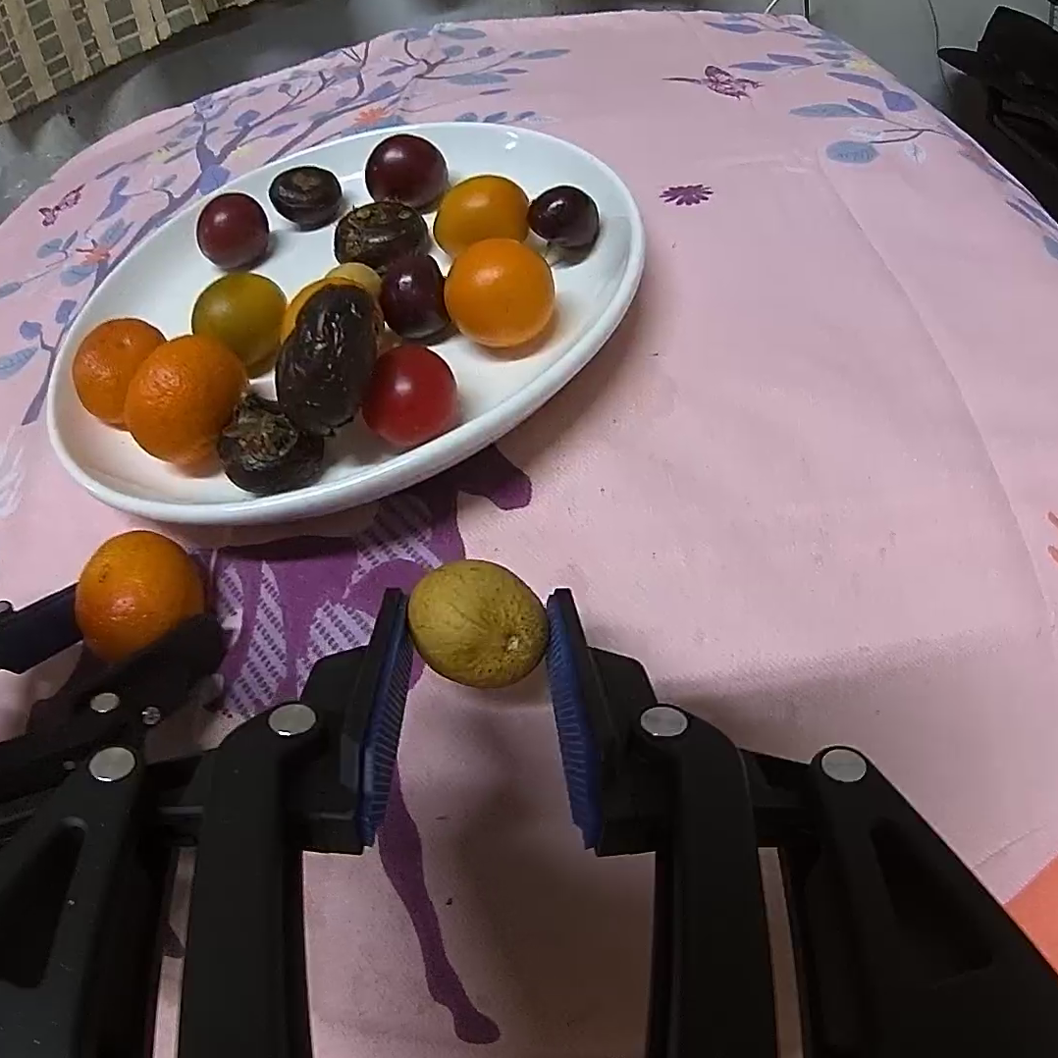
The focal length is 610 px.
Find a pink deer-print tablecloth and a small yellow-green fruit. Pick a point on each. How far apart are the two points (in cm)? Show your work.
Pink deer-print tablecloth: at (869, 425), depth ≈ 16.4 cm
Small yellow-green fruit: at (477, 623), depth ≈ 10.7 cm
Difference in the image plane ≈ 13.1 cm
Depth difference = 16.4 − 10.7 = 5.7 cm
Total distance = √(difference in the image plane² + depth difference²) = √(13.1² + 5.7²) = 14.3 cm
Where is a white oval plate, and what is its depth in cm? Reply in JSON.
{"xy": [598, 331], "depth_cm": 16.8}
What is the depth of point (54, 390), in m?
0.205
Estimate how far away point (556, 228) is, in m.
0.217
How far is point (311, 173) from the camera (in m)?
0.290
